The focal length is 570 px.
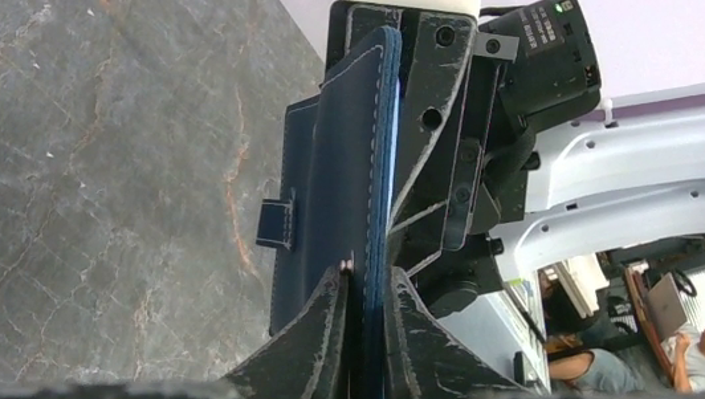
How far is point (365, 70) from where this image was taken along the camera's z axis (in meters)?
0.140

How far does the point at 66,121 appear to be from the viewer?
0.343 meters

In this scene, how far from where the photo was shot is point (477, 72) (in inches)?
9.97

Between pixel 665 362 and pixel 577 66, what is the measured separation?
3371 mm

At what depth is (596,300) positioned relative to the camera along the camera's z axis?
59.27 inches

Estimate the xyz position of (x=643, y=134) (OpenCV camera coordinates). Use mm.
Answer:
(186, -41, 358)

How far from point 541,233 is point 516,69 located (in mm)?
180

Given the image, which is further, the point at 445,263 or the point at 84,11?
the point at 445,263

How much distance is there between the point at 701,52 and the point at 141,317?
2.194 feet

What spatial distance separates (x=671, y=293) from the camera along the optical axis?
3.169 metres

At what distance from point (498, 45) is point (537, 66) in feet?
0.212

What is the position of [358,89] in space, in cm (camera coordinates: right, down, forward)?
(0.2, -2.7, 14.2)

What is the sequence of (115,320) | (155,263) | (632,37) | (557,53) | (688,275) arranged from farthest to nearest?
1. (688,275)
2. (632,37)
3. (155,263)
4. (115,320)
5. (557,53)

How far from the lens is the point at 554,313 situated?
1446 mm

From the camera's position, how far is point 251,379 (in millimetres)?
81

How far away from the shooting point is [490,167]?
0.353m

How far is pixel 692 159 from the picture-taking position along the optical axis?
1.194 ft

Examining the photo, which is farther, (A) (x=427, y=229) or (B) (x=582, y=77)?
(B) (x=582, y=77)

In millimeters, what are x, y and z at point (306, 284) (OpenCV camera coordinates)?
(-13, 25, 167)

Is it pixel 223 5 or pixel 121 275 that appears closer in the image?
pixel 121 275

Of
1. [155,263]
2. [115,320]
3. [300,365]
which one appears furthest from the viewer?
[155,263]

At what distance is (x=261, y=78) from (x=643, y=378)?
11.140 ft

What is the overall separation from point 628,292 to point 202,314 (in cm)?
350.2
